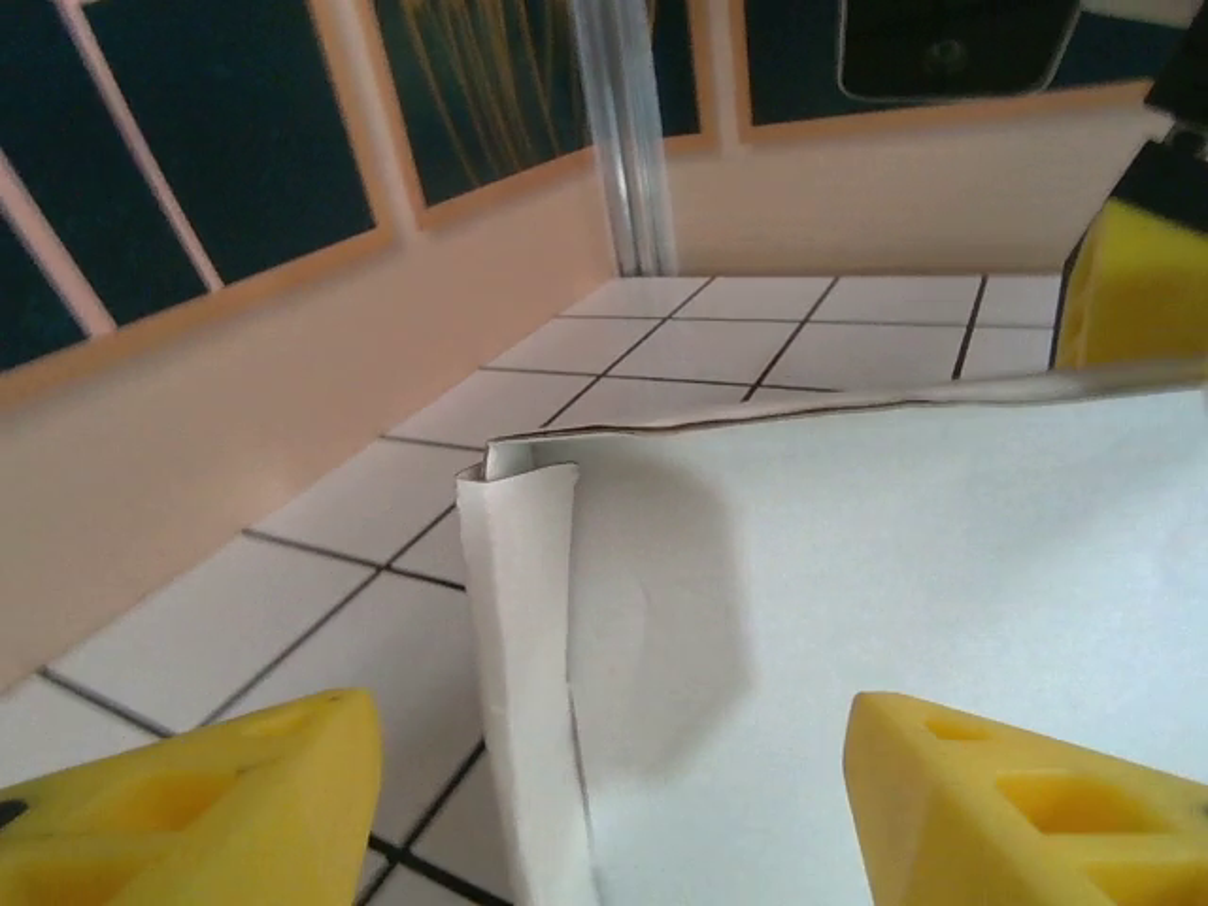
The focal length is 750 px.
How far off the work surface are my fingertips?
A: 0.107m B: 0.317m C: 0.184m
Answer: A: 0.107m
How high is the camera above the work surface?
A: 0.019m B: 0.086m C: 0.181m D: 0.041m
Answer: C: 0.181m
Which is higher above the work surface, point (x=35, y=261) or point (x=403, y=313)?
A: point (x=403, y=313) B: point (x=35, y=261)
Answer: B: point (x=35, y=261)
